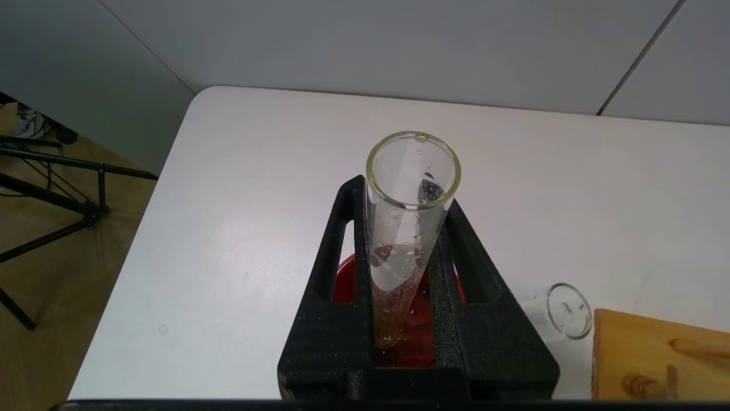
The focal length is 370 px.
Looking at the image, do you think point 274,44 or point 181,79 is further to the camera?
point 181,79

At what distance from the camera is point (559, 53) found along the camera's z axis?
25.0cm

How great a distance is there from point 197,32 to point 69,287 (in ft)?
4.388

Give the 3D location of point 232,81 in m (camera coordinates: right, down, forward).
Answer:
(-0.135, -0.126, 0.383)

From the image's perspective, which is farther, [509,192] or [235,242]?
[235,242]

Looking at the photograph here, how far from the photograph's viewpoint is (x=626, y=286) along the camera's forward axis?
25.8 centimetres

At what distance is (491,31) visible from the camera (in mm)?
245

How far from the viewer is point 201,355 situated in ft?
0.986

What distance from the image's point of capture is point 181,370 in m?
0.299

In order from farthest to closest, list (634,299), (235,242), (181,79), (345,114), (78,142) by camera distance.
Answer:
(78,142)
(181,79)
(345,114)
(235,242)
(634,299)

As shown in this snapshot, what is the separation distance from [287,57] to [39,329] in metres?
1.450

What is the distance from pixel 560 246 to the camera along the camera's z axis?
0.276m

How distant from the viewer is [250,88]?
0.387 meters

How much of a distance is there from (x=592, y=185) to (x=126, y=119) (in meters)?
0.632

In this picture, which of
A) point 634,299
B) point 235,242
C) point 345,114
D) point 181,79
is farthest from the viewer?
point 181,79

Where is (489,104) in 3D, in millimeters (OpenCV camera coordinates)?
(112, -86, 323)

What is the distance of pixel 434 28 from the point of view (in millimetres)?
254

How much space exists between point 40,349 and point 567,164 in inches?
62.26

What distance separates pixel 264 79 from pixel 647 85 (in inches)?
12.61

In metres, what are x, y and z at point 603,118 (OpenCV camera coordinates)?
(0.201, -0.070, 0.303)

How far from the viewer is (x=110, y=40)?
35.8cm

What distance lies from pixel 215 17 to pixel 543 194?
0.975ft

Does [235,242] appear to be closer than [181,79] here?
Yes
